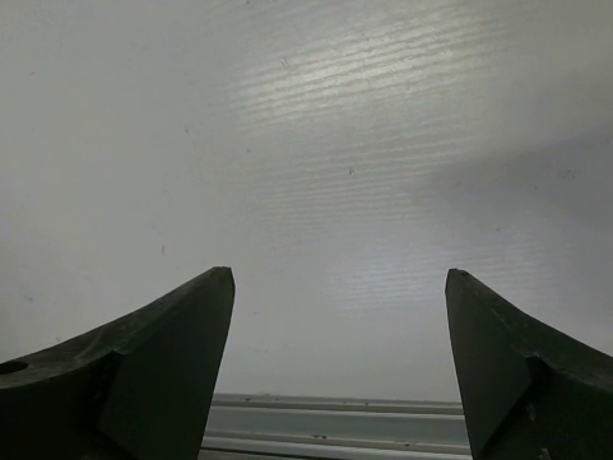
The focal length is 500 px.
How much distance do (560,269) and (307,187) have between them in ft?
0.42

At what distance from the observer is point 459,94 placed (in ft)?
0.69

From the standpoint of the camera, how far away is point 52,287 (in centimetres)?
40.1

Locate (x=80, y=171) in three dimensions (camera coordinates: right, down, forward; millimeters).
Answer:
(-146, -39, 340)

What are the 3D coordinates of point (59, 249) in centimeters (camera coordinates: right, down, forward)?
(-17.8, 1.4, 38.1)

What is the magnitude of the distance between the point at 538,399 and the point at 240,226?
9.24 inches

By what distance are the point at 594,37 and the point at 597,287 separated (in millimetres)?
106

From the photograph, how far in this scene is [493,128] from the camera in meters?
0.21

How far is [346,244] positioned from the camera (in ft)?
0.87

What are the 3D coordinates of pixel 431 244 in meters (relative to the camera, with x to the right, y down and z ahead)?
(0.061, 0.007, 0.241)

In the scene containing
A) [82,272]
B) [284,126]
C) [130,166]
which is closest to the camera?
[284,126]

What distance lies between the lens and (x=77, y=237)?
36.7cm

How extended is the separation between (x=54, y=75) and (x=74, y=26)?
0.04 meters

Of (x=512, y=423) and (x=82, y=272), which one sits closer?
(x=512, y=423)

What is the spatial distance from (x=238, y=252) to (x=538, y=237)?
167 mm

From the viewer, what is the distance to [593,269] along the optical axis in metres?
0.21

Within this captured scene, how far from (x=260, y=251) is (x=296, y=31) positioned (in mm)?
123

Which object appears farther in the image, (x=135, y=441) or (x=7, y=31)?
(x=7, y=31)

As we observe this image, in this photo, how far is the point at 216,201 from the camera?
0.970 feet

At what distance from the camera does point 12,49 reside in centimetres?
33.0

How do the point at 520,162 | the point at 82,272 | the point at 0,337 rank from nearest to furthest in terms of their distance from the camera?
the point at 520,162
the point at 82,272
the point at 0,337

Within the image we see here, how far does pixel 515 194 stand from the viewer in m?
0.21

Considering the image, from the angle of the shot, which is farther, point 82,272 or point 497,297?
point 82,272
